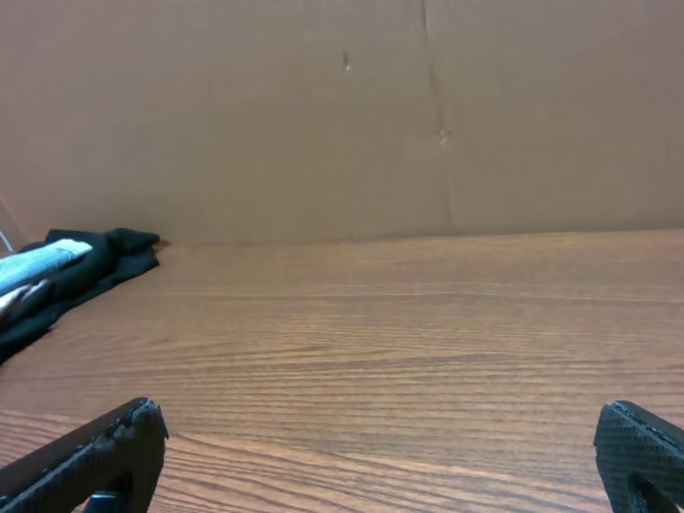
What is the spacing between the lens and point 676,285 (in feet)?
1.384

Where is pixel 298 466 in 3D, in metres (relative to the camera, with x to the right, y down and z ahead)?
(-0.030, 0.148, 0.329)

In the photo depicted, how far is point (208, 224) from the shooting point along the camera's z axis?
757 mm

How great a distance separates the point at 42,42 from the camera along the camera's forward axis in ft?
2.220

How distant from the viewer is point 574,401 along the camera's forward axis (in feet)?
1.065

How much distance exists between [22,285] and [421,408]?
55.6cm

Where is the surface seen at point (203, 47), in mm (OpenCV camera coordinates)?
(-177, -268, 606)

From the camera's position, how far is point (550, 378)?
35.0 cm

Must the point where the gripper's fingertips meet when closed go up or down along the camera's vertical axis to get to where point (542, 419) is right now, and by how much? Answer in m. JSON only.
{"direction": "down", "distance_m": 0.081}

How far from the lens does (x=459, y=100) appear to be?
0.540m

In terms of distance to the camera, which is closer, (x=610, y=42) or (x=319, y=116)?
(x=610, y=42)

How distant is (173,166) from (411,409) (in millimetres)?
541

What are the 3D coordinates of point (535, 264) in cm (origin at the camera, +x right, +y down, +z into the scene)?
(22.4, 0.9, 51.7)

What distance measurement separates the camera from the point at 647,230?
53.4cm

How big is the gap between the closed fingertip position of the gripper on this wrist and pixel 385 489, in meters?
0.233

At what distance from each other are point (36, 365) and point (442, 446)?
1.505 feet

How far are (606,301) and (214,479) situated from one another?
0.374 metres

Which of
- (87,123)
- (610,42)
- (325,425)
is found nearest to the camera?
(325,425)

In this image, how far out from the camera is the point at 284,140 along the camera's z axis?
63.9 centimetres

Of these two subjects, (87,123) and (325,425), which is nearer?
(325,425)

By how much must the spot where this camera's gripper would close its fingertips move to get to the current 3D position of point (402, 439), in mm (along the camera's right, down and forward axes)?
(36, 97, 234)

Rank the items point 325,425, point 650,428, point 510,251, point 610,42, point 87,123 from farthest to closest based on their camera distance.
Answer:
point 87,123 > point 510,251 > point 610,42 > point 325,425 > point 650,428

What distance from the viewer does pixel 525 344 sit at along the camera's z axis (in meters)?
0.394

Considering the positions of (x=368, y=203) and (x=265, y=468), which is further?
(x=368, y=203)

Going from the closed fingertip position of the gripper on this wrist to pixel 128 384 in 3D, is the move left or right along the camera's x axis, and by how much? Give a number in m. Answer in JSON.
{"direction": "left", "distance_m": 0.213}

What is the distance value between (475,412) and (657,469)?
0.282 m

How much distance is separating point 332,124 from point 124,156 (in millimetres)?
349
